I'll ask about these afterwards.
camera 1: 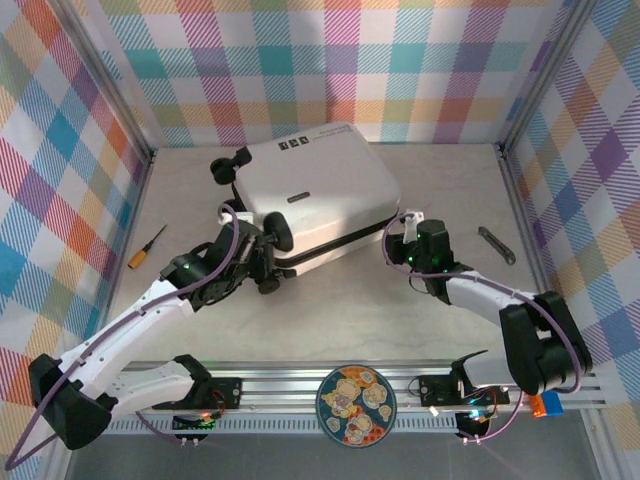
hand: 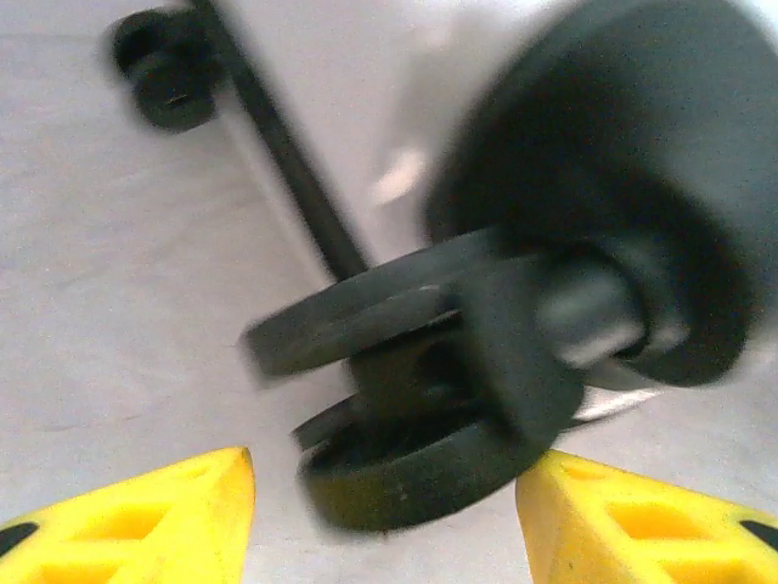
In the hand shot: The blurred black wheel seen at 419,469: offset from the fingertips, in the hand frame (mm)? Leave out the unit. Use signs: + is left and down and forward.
-5, -17, -15
